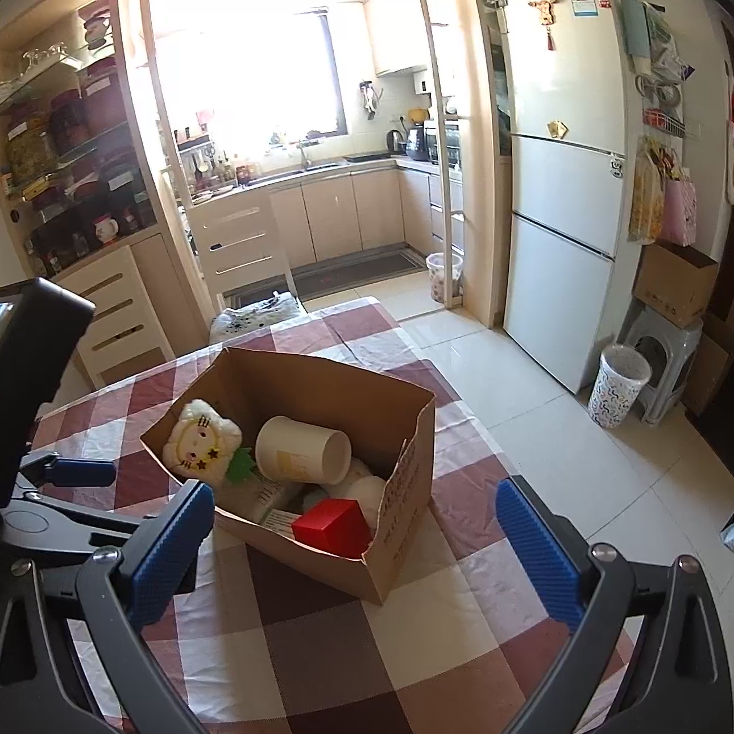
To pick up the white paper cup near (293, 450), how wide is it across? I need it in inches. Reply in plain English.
The white paper cup near (293, 450) measures 2.2 inches across.

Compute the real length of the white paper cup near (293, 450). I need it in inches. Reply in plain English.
The object referred to as the white paper cup near (293, 450) is roughly 3.7 inches long.

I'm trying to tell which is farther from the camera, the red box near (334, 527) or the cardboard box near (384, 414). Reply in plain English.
Between the cardboard box near (384, 414) and the red box near (334, 527), the one that lies farther from the camera is the cardboard box.

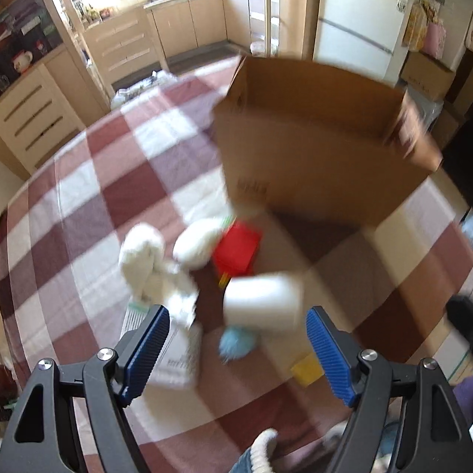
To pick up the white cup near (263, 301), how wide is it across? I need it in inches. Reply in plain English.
The white cup near (263, 301) measures 3.2 inches across.

